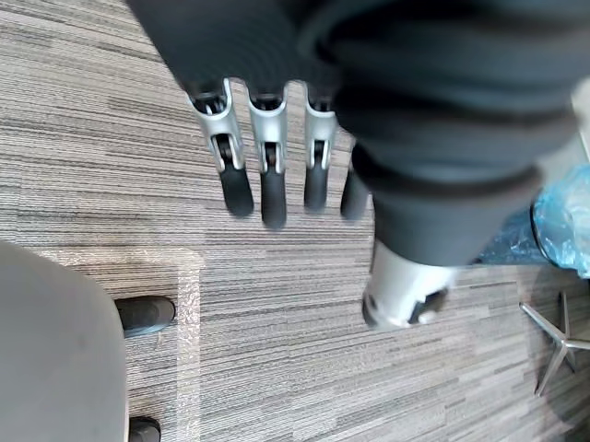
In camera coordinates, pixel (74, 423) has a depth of 15.3 cm.
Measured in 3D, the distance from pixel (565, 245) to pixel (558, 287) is 83.5 cm.
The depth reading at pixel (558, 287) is 122.8 cm.
